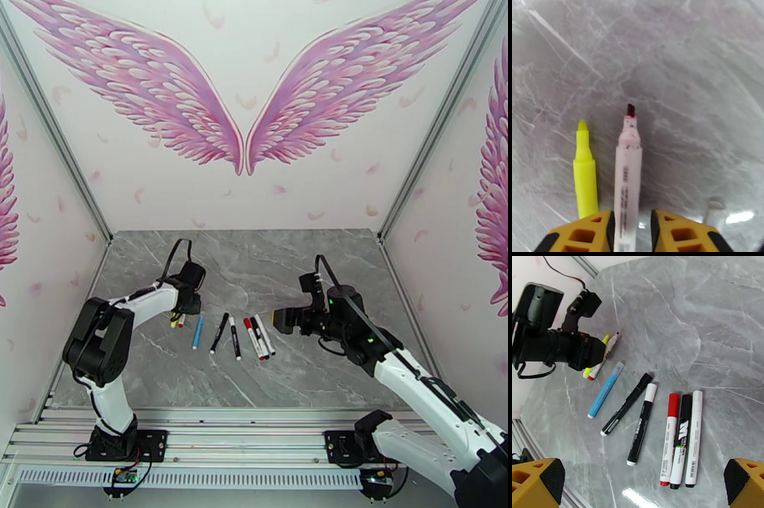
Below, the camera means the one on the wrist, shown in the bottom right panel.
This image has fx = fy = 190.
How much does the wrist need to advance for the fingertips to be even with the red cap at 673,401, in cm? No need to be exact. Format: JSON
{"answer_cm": 19}

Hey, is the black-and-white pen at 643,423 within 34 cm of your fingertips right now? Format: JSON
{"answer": true}

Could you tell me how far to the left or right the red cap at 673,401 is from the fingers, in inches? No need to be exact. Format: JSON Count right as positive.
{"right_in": 2}

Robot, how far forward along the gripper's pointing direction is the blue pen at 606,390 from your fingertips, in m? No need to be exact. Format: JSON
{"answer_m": 0.28}

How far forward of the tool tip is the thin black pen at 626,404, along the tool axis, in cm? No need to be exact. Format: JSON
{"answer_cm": 23}

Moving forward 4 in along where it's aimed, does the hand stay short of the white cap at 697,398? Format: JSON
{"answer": true}

